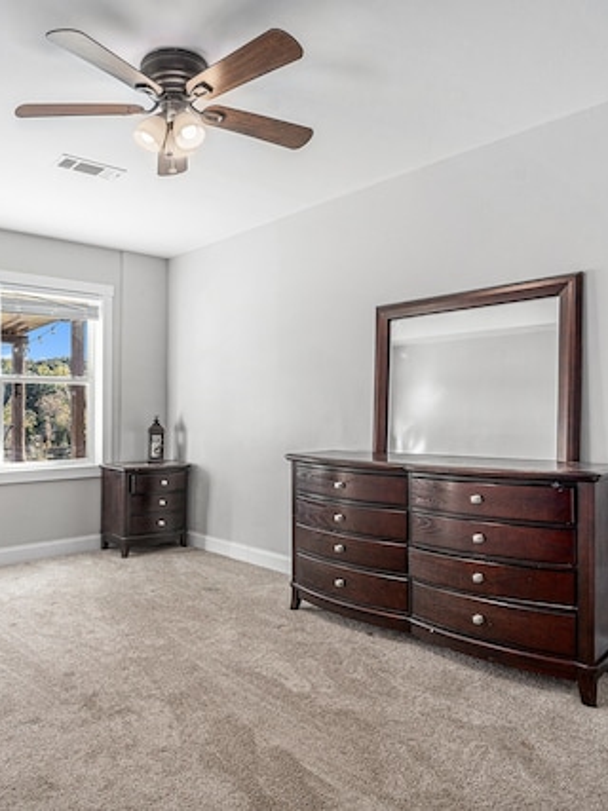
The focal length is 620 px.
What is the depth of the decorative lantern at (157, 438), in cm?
537.1
